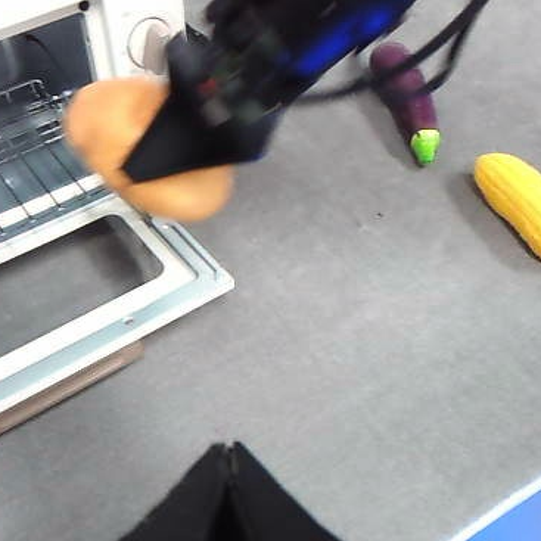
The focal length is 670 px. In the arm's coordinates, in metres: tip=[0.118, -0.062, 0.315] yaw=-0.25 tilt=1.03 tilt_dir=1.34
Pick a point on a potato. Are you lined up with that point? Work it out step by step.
Potato: pixel (106, 120)
Spot straight below the gripper: below the image
Gap right in the image ≈ -0.071 m
Gap up in the image ≈ 0.272 m
Image right, in the arm's axes = (cos(yaw), sin(yaw)) = (cos(-0.25), sin(-0.25)) = (0.969, -0.247)
Image up, in the arm's axes = (-sin(yaw), cos(yaw)) = (0.247, 0.969)
Move = gap right · image right + gap up · image up = -0.071 · (0.969, -0.247) + 0.272 · (0.247, 0.969) = (-0.002, 0.281) m
Target = tip + move = (0.118, -0.062) + (-0.002, 0.281) = (0.116, 0.219) m
Length of the move = √((-0.002)² + 0.281²) = 0.281 m
Lined up (within 0.02 m)? 0.281 ≥ 0.02, so no
